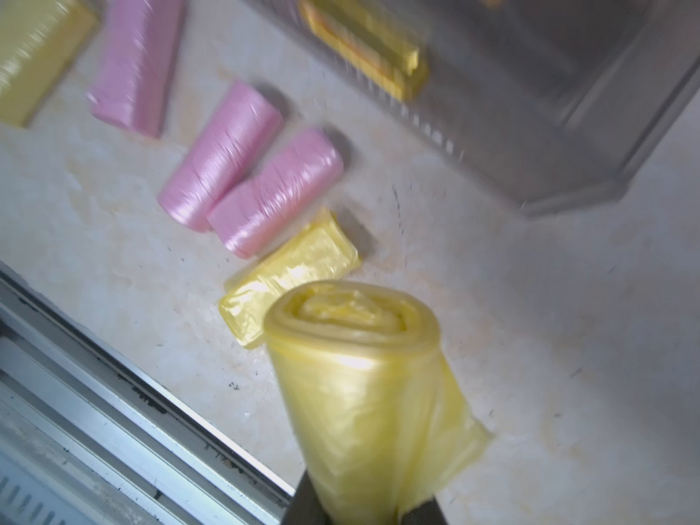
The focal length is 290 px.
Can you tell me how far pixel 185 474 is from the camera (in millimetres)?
232

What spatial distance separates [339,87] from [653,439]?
34.5 cm

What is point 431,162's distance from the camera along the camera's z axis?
0.219m

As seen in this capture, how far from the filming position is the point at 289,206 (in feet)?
0.664

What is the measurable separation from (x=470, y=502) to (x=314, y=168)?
10.24 inches

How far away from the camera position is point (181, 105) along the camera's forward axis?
23.2 cm

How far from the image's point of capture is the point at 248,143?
8.13 inches

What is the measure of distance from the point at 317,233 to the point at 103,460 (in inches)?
9.44

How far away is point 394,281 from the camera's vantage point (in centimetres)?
22.1

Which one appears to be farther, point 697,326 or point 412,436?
point 697,326

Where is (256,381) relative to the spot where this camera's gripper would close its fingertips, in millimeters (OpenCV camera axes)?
(-77, 31, 136)

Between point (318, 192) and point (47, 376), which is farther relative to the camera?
point (47, 376)

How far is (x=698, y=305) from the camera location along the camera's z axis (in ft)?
0.674

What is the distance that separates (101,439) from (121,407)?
0.095ft

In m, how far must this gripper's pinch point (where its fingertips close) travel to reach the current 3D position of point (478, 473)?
0.184

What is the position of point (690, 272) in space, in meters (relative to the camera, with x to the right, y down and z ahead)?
(0.255, 0.007, 0.206)

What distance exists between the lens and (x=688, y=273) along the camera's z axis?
0.206 meters

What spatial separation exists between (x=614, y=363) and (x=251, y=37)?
0.354m

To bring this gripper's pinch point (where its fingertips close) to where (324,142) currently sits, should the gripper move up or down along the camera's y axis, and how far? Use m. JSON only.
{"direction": "up", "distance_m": 0.127}

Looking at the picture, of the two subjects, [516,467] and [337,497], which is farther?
[516,467]

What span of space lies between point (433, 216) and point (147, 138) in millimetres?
222

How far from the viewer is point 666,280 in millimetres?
207

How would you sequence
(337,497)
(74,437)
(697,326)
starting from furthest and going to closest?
(74,437) > (697,326) > (337,497)

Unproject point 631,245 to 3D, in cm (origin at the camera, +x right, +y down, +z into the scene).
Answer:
(21.0, -1.2, 20.9)

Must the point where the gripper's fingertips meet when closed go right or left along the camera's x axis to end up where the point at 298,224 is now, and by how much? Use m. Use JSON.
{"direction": "left", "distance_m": 0.044}

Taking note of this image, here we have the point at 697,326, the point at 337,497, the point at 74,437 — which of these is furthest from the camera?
the point at 74,437

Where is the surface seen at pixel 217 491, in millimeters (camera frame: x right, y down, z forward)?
(-104, 169, 231)
